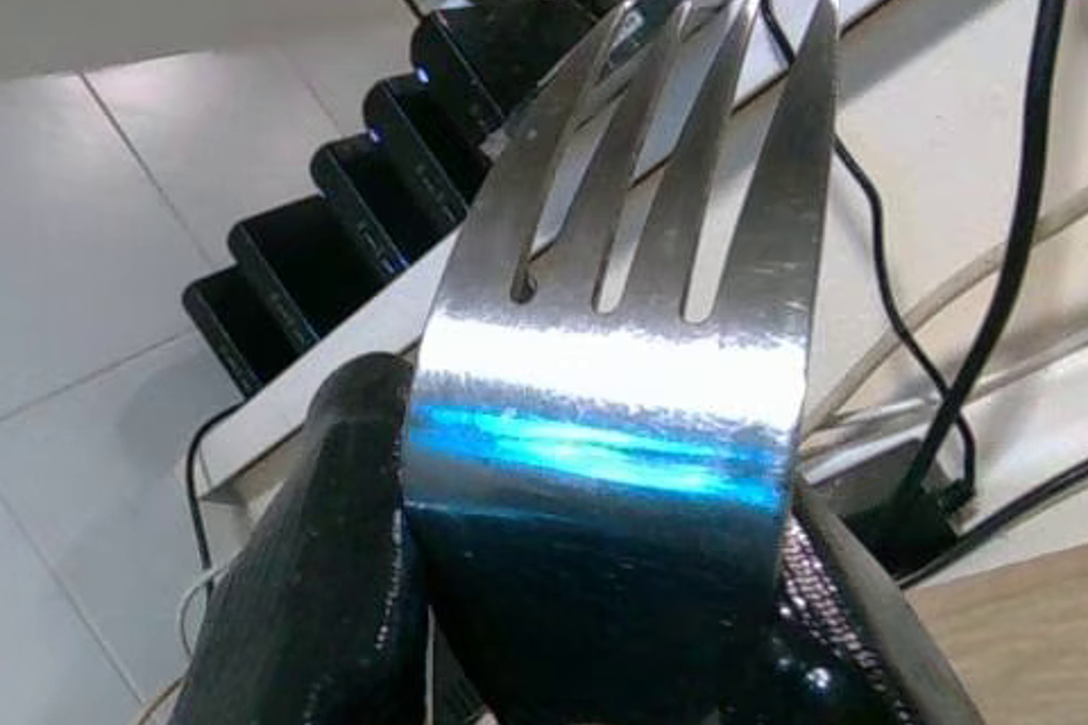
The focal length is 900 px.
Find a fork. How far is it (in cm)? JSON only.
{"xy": [599, 451], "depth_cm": 6.2}
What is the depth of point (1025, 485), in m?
0.371
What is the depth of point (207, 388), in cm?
82.3
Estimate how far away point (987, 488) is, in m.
0.380
